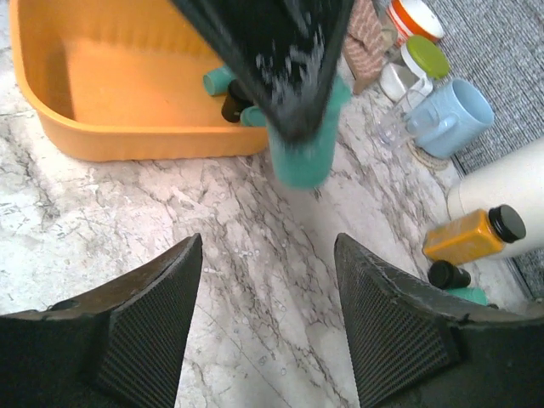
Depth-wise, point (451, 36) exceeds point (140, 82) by 26.9 cm.
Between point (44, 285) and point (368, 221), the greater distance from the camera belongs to point (368, 221).
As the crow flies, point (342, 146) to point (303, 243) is 16.8 cm.
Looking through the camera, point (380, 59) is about 53.0 cm away.
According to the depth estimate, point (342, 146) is 45.6 cm from the camera.
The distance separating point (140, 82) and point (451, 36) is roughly 57.5 cm.
